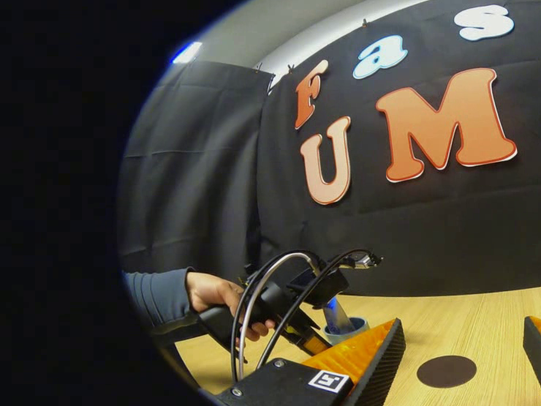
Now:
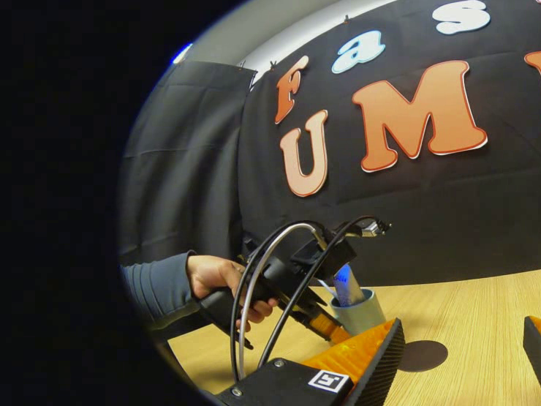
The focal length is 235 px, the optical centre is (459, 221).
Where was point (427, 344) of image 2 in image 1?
[454, 360]
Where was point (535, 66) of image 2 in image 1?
out of view
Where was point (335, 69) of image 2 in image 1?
[356, 75]
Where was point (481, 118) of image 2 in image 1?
[510, 128]
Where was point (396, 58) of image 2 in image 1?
[420, 65]
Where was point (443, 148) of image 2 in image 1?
[471, 160]
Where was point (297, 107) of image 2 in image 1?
[318, 112]
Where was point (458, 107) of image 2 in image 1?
[486, 117]
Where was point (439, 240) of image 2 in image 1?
[465, 252]
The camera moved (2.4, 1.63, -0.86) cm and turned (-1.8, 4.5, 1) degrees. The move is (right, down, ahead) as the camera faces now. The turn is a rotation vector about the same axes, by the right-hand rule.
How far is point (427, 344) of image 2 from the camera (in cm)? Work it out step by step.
Same point in image 1: (454, 360)
Lens distortion: too large to triangulate
Depth: about 31.9 cm
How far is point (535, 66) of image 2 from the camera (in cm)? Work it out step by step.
Same point in image 1: out of view, so can't triangulate
Depth: about 48.3 cm
